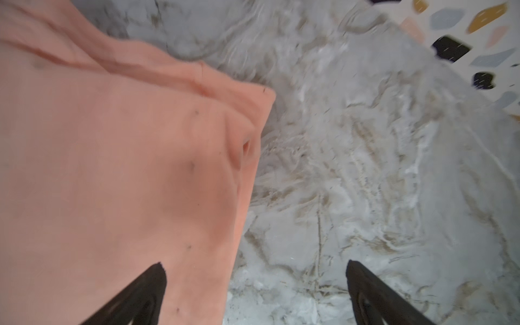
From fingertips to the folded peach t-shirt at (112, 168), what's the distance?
0.108 m

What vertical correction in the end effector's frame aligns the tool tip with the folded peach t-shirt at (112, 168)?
up 0.036 m

